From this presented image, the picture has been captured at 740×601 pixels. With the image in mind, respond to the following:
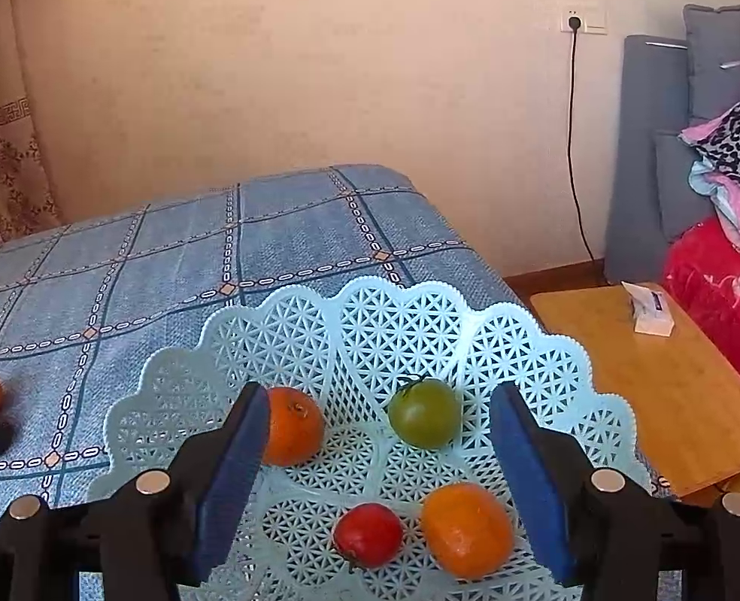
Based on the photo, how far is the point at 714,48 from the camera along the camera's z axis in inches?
35.76

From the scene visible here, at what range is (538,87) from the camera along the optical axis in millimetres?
1163

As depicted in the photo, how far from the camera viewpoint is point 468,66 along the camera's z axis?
3.616 feet

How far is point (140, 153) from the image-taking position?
105.9cm

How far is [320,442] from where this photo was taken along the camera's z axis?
213 millimetres

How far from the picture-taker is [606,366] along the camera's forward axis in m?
0.842

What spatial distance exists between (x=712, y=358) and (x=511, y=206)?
0.764 metres

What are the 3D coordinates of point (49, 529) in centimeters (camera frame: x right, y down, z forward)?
(-5.6, 4.1, 5.9)

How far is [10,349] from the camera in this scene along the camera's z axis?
1.038ft

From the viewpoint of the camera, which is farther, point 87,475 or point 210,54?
point 210,54

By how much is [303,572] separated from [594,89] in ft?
4.758

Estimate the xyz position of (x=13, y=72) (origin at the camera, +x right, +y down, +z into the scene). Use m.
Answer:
(-0.906, -0.557, 0.800)

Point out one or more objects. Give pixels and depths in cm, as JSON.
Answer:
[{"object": "small white box", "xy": [653, 314], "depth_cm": 88.2}, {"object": "red tomato", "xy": [368, 535], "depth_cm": 16.1}, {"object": "green tomato", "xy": [425, 413], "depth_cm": 20.7}, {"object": "blue checked tablecloth", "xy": [141, 265], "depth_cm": 41.4}, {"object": "orange", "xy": [295, 426], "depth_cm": 20.5}]

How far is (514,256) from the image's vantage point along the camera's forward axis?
4.789 feet

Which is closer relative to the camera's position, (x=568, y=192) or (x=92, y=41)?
(x=92, y=41)

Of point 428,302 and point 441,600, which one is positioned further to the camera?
point 428,302

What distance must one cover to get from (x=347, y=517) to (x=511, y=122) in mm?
1265

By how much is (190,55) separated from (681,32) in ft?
5.020
